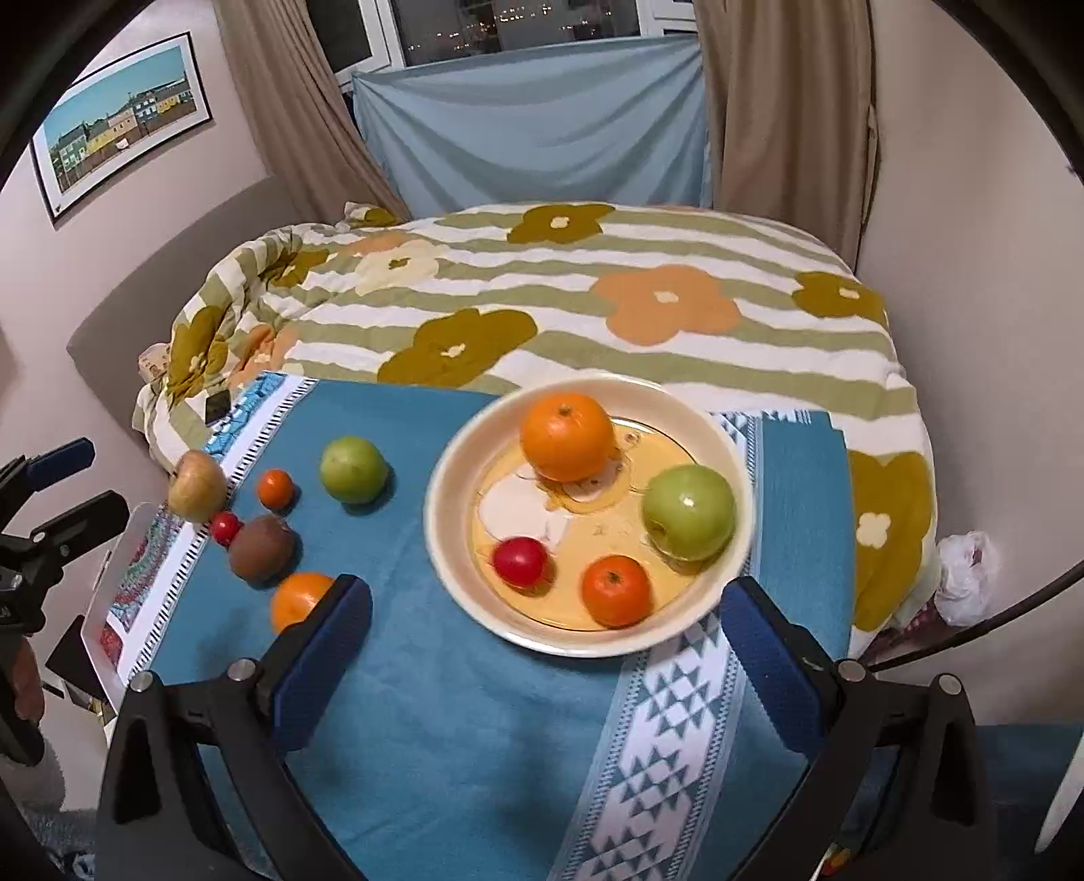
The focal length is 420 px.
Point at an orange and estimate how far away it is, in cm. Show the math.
Location: (566, 436)
Edge pixels: (521, 448), (612, 425)
Apparent span = sqrt((612 - 521)^2 + (448 - 425)^2) = 94 px
Real span: about 5.9 cm
Depth = focal length * real span / apparent span = 420 * 5.9 / 94 = 26.4 cm
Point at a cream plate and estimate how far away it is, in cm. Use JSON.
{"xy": [627, 399], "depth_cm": 30.1}
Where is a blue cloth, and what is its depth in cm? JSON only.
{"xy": [608, 120], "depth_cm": 102.5}
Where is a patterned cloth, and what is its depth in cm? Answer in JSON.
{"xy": [739, 313], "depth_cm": 67.5}
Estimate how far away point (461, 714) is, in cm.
20.4
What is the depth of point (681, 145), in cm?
102.7
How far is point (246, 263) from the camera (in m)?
0.858
